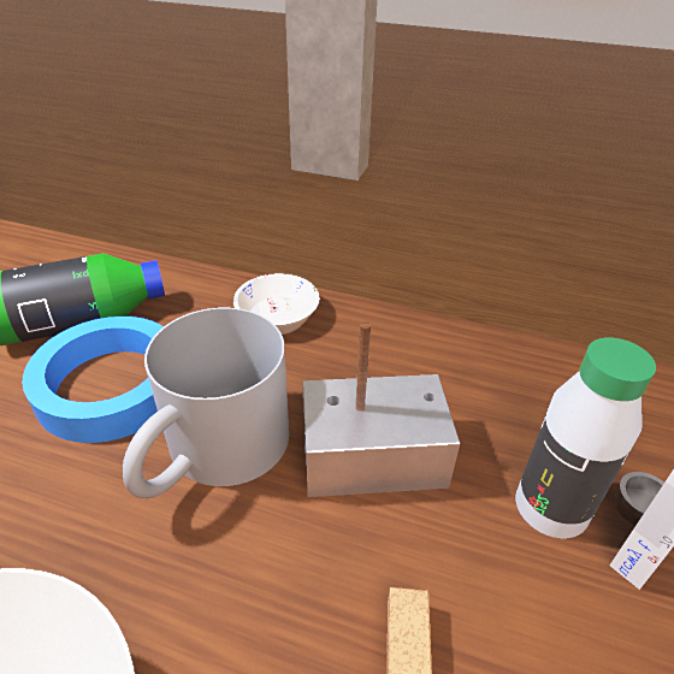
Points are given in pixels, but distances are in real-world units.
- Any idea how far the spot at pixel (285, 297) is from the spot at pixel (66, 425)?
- about 7.9 inches
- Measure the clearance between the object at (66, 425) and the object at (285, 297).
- about 2.1 inches
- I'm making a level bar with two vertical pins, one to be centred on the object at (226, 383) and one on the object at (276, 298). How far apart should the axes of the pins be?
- about 5.1 inches
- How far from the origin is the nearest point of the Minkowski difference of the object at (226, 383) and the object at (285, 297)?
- about 2.1 inches
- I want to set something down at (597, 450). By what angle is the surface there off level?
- about 90°
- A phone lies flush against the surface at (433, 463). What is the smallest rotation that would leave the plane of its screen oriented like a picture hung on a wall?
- about 0°
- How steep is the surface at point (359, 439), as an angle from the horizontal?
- about 0°
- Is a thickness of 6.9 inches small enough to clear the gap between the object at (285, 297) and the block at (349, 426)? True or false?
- false
